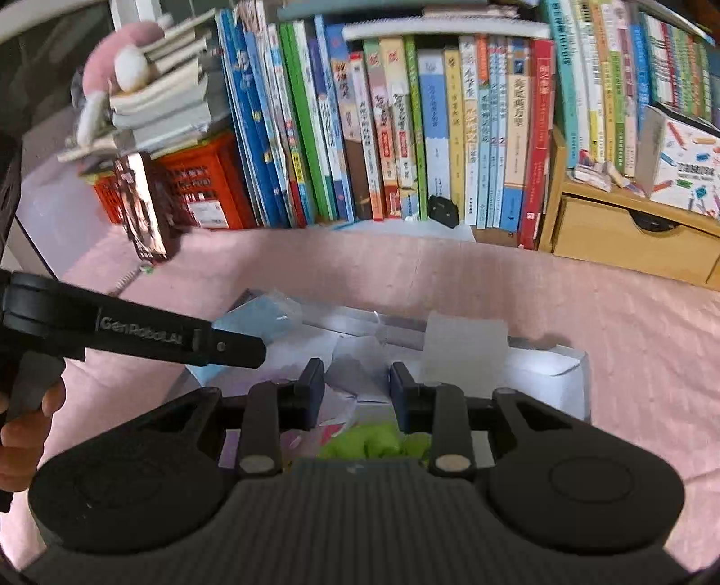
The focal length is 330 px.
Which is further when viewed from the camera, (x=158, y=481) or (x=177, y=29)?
(x=177, y=29)

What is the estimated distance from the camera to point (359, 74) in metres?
0.30

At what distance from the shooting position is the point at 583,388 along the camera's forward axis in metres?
0.19

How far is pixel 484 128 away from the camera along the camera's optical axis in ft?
1.00

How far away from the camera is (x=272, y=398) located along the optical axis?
8.4 cm

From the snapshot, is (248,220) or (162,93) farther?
(248,220)

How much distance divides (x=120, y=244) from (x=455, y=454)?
624mm

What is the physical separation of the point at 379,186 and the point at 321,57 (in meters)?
0.17

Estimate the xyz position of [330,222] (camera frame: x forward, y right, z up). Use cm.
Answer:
(43.8, -3.4, 8.5)

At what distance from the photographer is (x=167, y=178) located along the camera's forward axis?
0.40 m

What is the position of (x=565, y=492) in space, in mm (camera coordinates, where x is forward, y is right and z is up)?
(42, 36, -36)

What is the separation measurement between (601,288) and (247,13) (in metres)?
0.46

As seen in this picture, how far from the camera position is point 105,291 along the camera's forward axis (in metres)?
0.39

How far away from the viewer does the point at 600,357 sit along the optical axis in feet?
0.76

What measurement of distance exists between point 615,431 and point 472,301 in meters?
0.18

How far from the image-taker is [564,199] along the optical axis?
0.29 metres

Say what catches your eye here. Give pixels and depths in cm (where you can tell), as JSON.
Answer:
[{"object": "clear plastic pack", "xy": [463, 352]}, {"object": "box", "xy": [553, 365], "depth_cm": 21.9}]

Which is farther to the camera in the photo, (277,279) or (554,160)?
(277,279)
